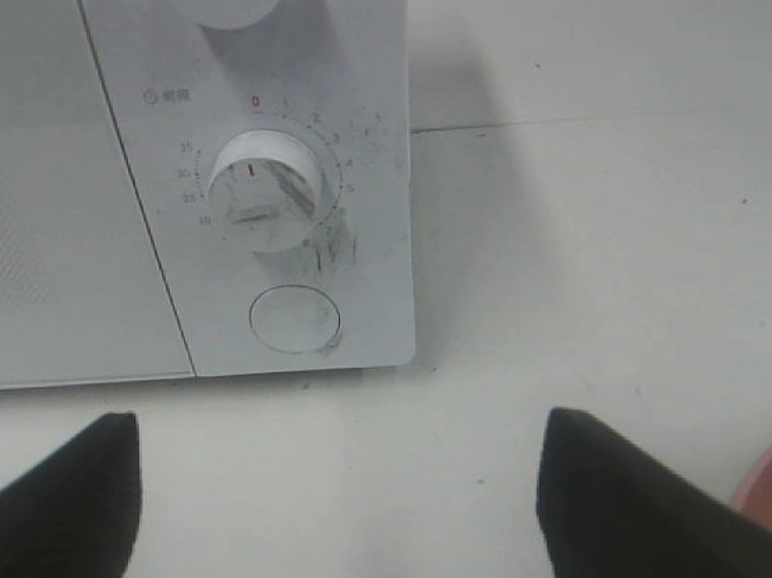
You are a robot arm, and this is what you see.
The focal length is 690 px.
**Could you tell me whether the round door button at pixel (290, 319) would fit into a gap 1.5 cm wide? (Y/N)**
N

**Please determine how far apart the pink plate at pixel (764, 481) and the round door button at pixel (290, 319) are. Answer in centimeters. Round it.**
17

**Please identify which of the round door button at pixel (290, 319) and the pink plate at pixel (764, 481) is nearest the camera.**
pink plate

